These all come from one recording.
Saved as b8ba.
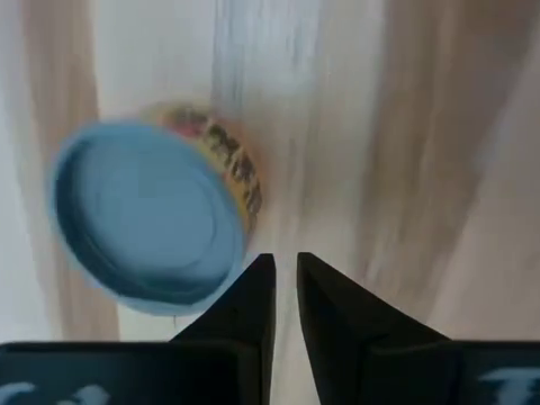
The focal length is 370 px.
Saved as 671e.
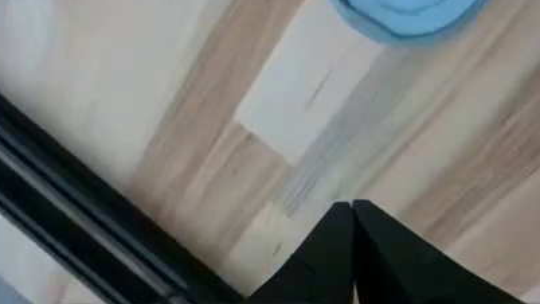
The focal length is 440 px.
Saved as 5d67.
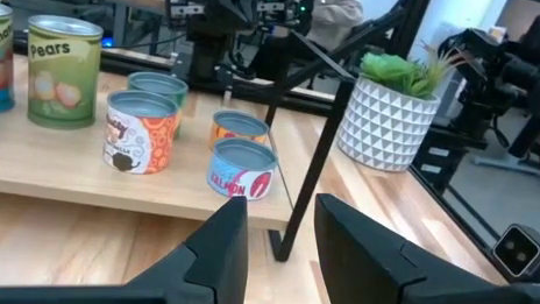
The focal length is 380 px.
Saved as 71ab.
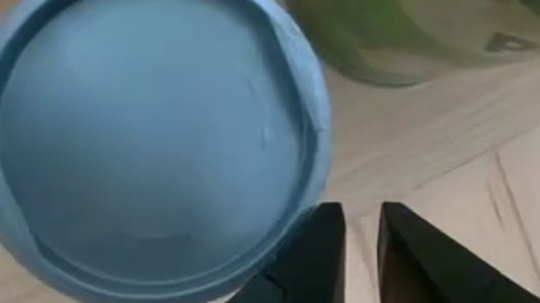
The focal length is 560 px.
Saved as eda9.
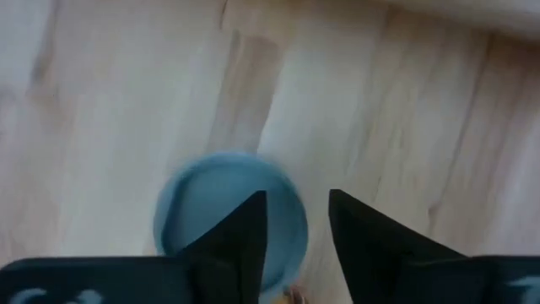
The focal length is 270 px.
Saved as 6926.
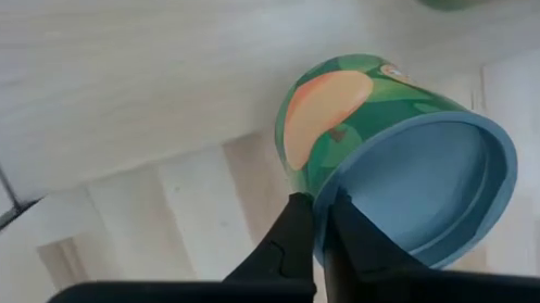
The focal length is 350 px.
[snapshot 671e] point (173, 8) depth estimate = 23.4 centimeters
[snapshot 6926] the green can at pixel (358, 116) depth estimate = 10.8 centimeters
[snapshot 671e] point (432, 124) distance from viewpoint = 19.9 centimeters
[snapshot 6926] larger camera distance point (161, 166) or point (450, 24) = Point (161, 166)
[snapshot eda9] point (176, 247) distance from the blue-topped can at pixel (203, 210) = 2.1 centimeters
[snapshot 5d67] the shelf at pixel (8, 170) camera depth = 28.3 centimeters
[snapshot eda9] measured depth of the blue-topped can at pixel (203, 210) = 12.9 centimeters
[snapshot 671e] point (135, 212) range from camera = 30.1 centimeters
